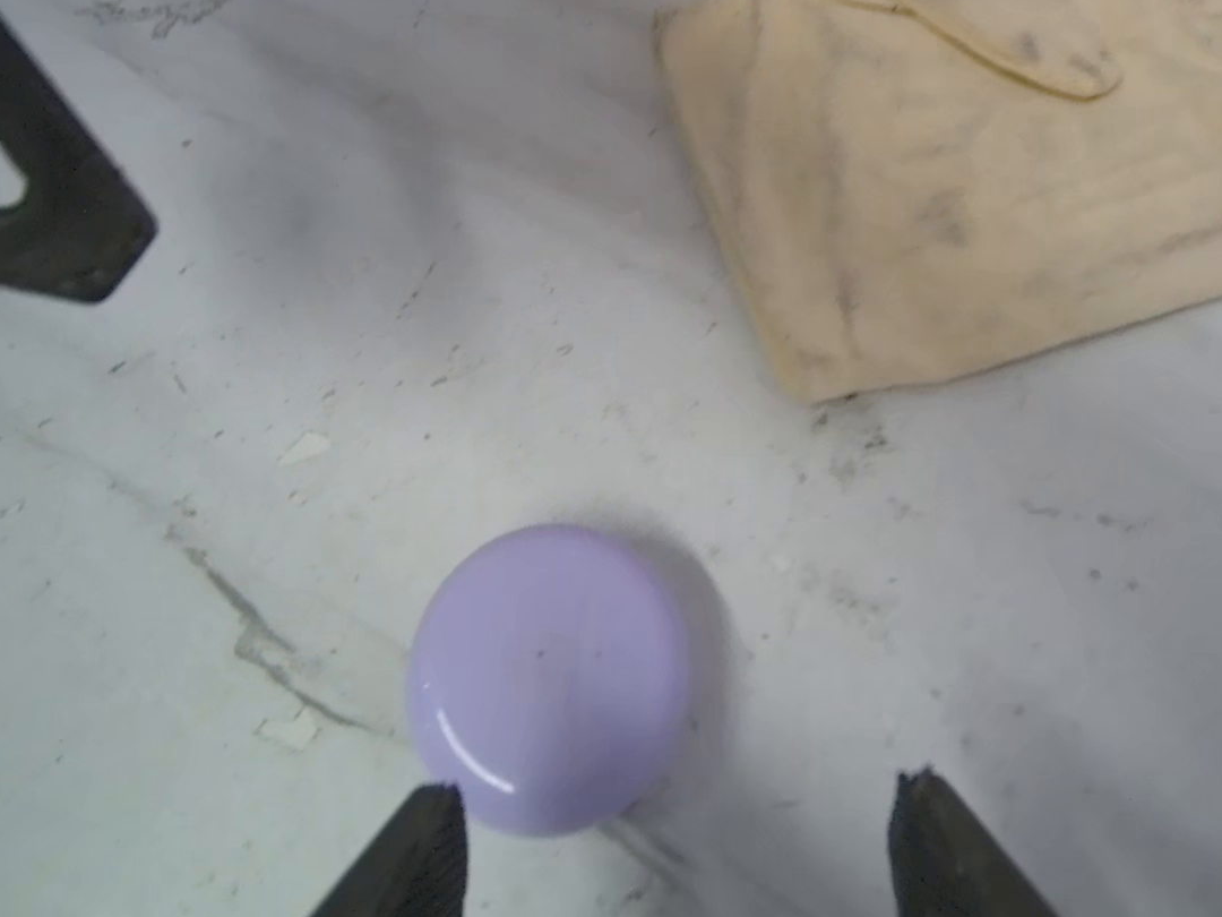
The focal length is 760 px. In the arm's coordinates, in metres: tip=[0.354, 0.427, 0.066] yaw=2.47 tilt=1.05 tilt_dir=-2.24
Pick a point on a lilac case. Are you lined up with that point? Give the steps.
Lilac case: pixel (554, 677)
Spot straight below the gripper: (659, 845)
Gap right in the image ≈ -0.017 m
Gap up in the image ≈ 0.022 m
Image right, in the arm's axes = (cos(yaw), sin(yaw)) = (cos(2.47), sin(2.47)) = (-0.783, 0.622)
Image up, in the arm's axes = (-sin(yaw), cos(yaw)) = (-0.622, -0.783)
Move = gap right × image right + gap up × image up = -0.017 × (-0.783, 0.622) + 0.022 × (-0.622, -0.783) = (0.000, -0.028) m
Target = tip + move = (0.354, 0.427) + (0.000, -0.028) = (0.354, 0.399) m
Length of the move = √(0.000² + (-0.028)²) = 0.028 m
Lined up (within 0.02 m)? 0.028 ≥ 0.02, so no
